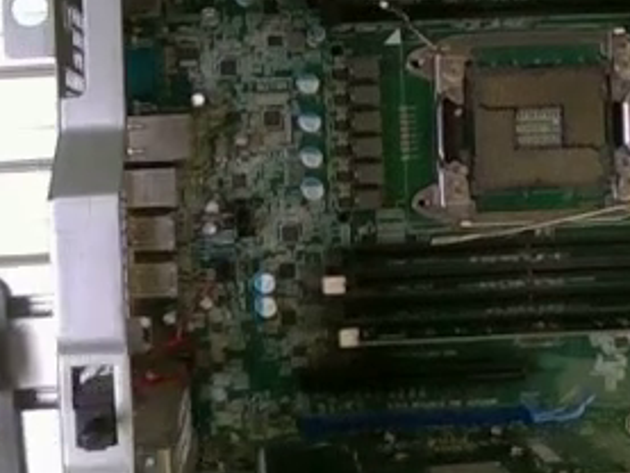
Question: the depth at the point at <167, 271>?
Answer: 344mm

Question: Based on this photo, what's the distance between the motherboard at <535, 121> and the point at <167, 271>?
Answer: 159mm

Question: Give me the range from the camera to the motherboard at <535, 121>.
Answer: 367mm

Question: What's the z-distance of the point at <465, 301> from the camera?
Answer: 360mm

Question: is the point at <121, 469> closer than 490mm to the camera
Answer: yes

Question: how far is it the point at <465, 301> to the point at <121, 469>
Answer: 186mm

